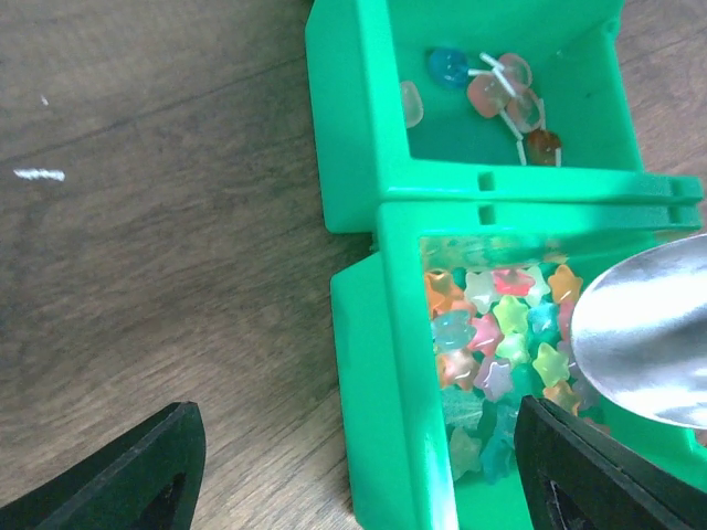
Question: In this wrist camera shot, should the candies near (497,331) be moved to the right or to the left to line up with the gripper?
Answer: left

Question: In terms of distance from the camera, is the candies near (497,331) closer or farther than the green bin near (398,364)?
Answer: farther

